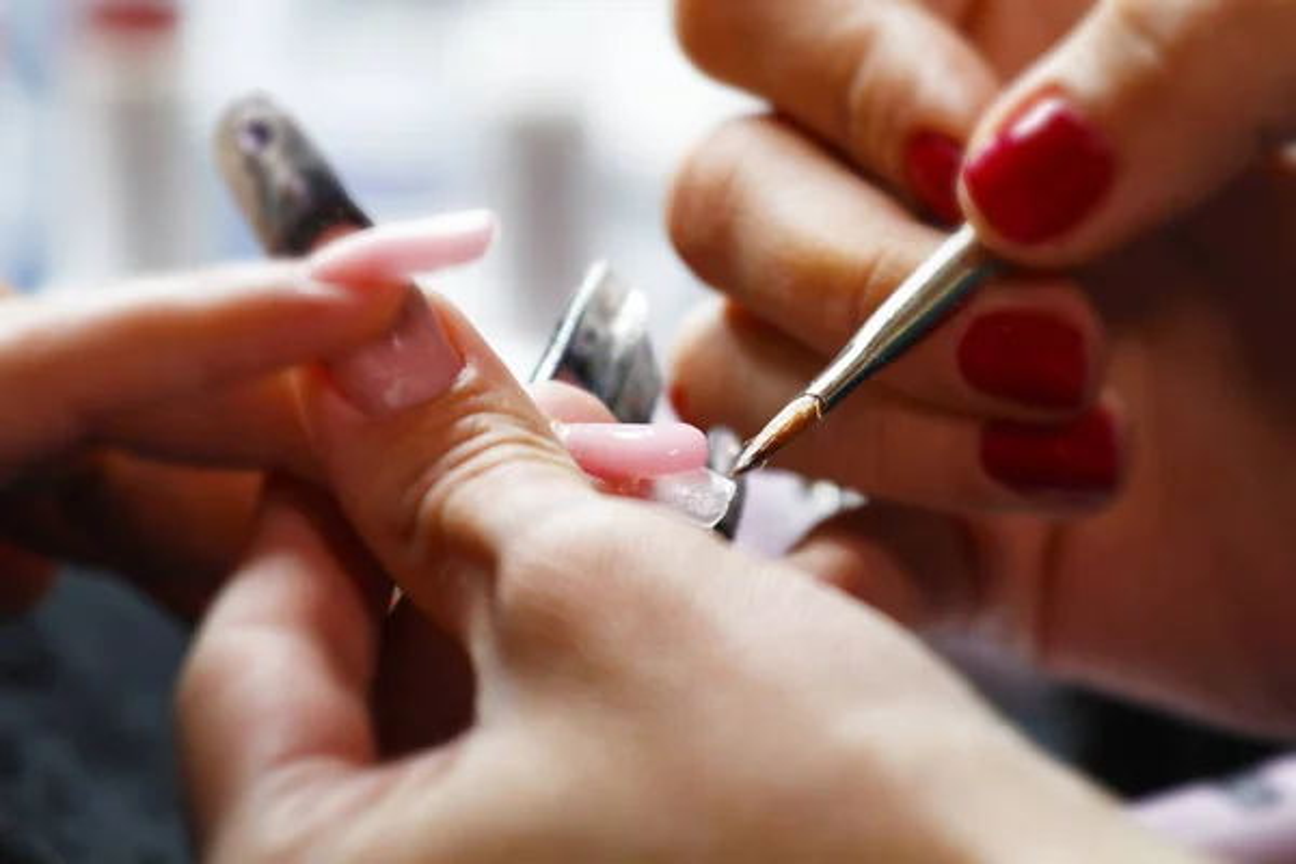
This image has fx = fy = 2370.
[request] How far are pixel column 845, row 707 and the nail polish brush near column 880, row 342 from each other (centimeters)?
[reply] ~8.4 cm
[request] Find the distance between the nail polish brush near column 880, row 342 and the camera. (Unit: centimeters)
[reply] ~27.5 cm
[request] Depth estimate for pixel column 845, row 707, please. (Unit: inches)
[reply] ~7.8 in
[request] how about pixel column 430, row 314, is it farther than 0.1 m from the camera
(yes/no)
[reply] yes
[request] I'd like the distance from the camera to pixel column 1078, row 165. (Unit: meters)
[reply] ~0.273 m
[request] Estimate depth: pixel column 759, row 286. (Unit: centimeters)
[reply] ~31.7 cm
